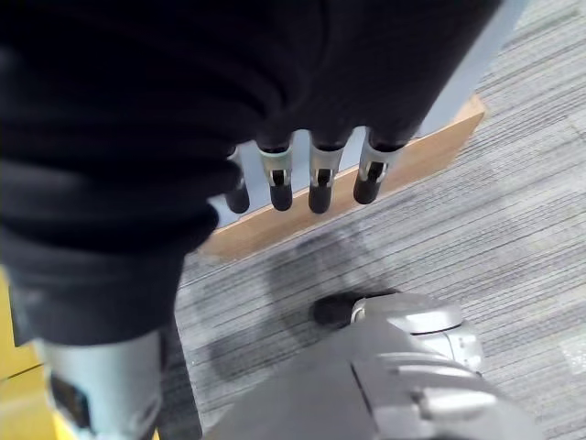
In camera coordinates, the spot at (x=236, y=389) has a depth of 58.4 cm.
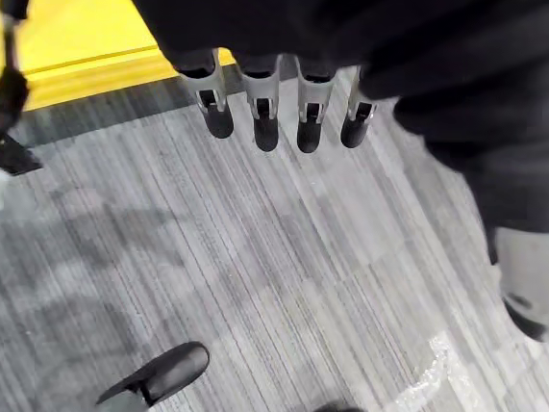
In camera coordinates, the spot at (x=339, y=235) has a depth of 69.1 cm.
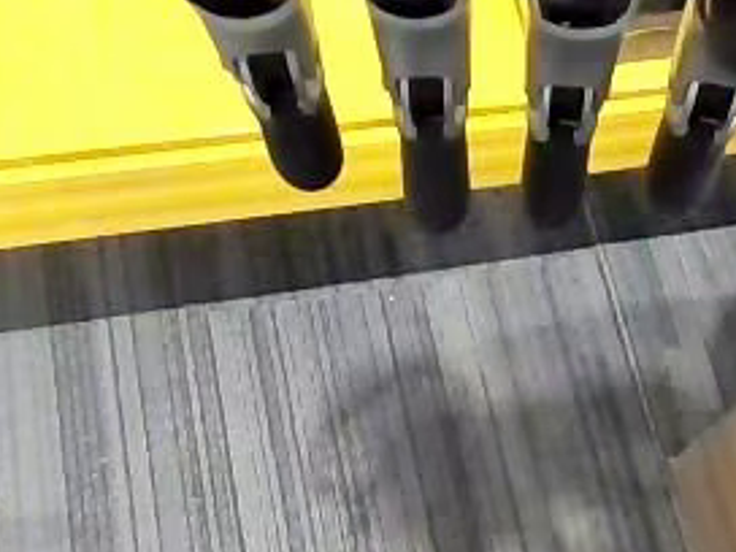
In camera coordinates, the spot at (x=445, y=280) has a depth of 63.1 cm.
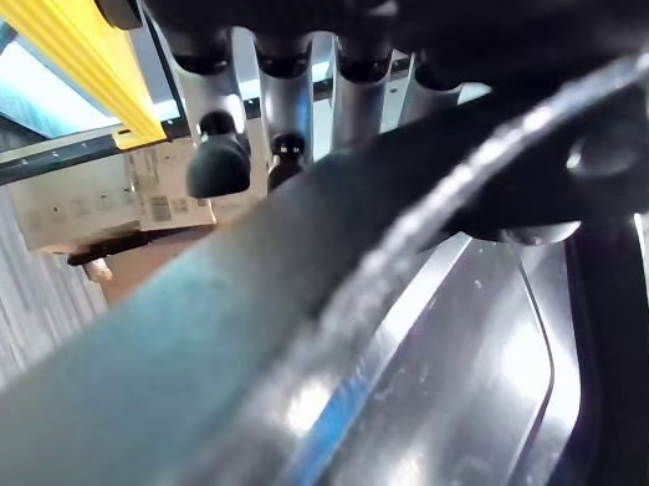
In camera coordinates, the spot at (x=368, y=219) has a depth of 5.7 cm.
